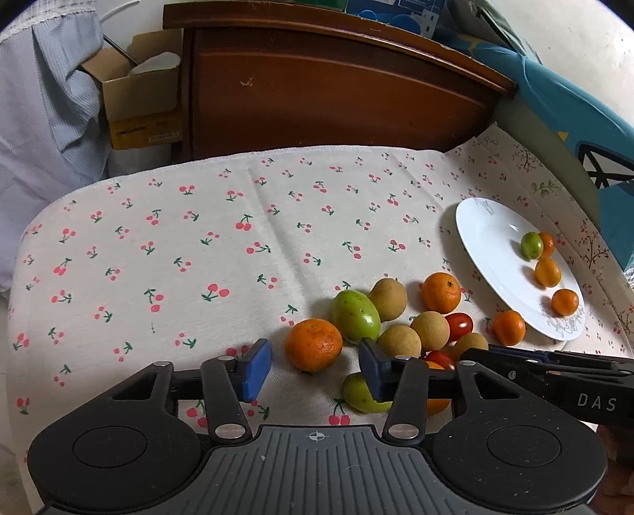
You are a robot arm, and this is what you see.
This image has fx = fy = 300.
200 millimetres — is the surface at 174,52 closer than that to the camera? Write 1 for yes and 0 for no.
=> 0
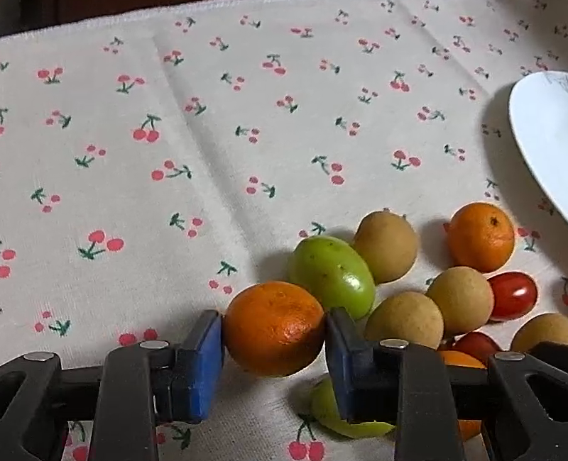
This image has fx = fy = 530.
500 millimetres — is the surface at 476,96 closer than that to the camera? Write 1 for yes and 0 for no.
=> 1
